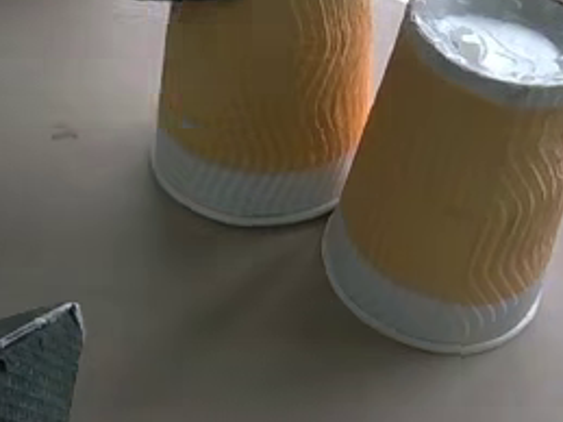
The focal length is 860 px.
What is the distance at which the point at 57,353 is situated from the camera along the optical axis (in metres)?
0.10

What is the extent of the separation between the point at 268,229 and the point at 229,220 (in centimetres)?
1.3

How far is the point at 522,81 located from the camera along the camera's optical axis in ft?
0.66

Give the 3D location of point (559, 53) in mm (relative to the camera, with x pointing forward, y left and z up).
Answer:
(213, -70, 39)

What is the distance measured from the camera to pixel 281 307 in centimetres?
24.7

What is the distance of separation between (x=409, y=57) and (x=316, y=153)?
0.188 feet

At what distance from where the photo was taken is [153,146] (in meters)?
0.29

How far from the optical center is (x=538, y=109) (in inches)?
8.08

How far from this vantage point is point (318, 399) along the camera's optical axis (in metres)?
0.23

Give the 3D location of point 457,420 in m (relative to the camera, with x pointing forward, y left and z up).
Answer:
(0.224, -0.047, -0.056)

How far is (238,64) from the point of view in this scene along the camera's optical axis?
244 mm

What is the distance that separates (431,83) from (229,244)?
0.09 metres

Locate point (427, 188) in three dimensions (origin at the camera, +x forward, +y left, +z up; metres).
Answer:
(0.223, -0.038, 0.006)

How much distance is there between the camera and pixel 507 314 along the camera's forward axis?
24.5 centimetres

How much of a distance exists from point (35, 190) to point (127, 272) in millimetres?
45

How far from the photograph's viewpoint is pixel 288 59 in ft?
0.79

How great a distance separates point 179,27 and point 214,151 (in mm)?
38

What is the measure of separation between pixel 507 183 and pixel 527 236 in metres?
0.02
